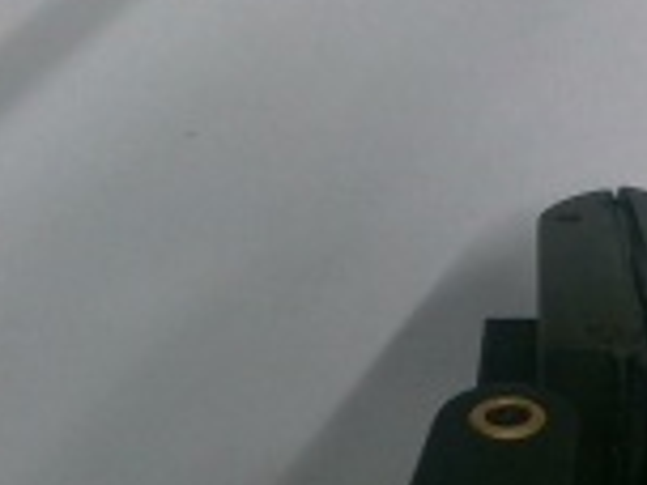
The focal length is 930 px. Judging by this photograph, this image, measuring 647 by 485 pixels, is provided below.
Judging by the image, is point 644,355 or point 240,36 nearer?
point 644,355

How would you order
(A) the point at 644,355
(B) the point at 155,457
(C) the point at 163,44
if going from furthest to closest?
(C) the point at 163,44 > (B) the point at 155,457 > (A) the point at 644,355

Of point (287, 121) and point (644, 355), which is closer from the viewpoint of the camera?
point (644, 355)

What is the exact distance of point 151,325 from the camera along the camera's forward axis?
11.8 centimetres

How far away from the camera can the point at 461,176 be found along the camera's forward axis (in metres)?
0.121

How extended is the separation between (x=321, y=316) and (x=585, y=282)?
0.041 meters

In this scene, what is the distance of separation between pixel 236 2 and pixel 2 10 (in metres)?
0.031

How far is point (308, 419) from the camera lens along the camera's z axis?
0.367ft

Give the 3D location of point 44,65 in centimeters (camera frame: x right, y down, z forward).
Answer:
(-3.6, -2.4, 13.3)

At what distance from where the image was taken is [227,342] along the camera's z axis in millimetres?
116

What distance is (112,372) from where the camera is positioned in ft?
0.382

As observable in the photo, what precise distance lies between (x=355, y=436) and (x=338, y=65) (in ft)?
0.165

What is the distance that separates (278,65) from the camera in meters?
0.130

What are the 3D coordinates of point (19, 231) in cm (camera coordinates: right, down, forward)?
(-3.6, -0.2, 12.4)

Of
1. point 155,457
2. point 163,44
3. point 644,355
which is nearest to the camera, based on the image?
point 644,355

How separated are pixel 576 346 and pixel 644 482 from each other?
0.013 meters

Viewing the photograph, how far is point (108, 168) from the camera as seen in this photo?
127 mm

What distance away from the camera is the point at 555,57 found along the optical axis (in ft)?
0.414

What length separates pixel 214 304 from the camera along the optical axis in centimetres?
11.8

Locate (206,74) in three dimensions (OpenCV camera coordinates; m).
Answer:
(-0.015, -0.023, 0.130)

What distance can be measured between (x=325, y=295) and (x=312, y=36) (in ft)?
0.125

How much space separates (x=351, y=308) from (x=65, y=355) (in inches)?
1.31

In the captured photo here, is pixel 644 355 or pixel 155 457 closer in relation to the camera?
pixel 644 355
